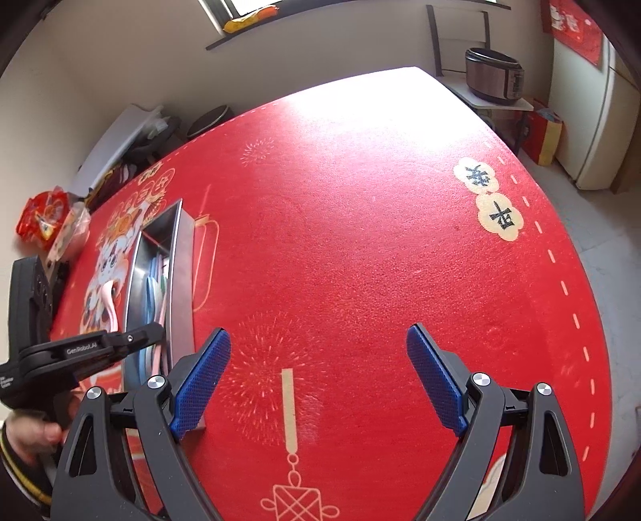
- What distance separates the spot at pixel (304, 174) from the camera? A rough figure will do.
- around 29 cm
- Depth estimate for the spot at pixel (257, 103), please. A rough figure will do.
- around 103 cm
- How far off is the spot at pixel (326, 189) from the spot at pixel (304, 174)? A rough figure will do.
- around 4 cm
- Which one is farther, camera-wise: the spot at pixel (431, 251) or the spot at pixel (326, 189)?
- the spot at pixel (326, 189)
